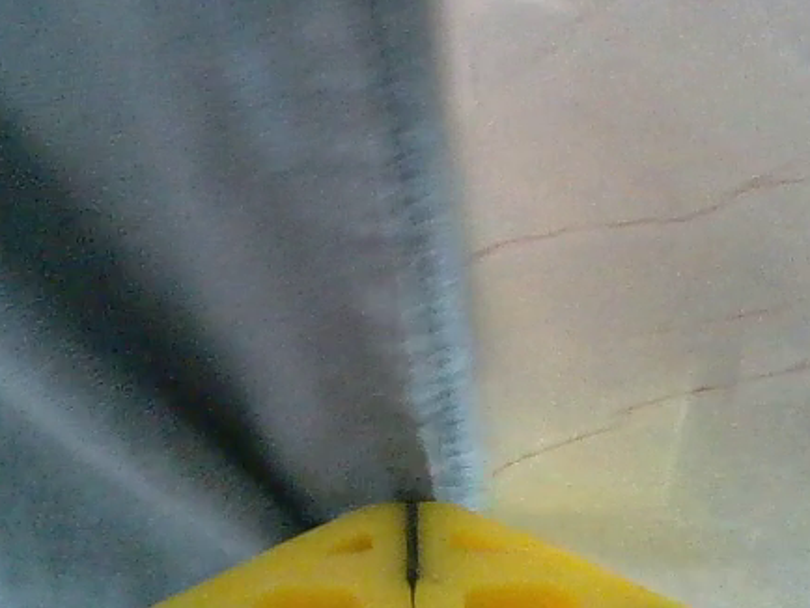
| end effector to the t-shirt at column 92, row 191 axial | 1.1 centimeters |
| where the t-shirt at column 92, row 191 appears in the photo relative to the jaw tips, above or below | above |
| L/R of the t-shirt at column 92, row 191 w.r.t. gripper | left |
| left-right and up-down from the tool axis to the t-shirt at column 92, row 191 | 3.7 centimeters left / 4.3 centimeters up |
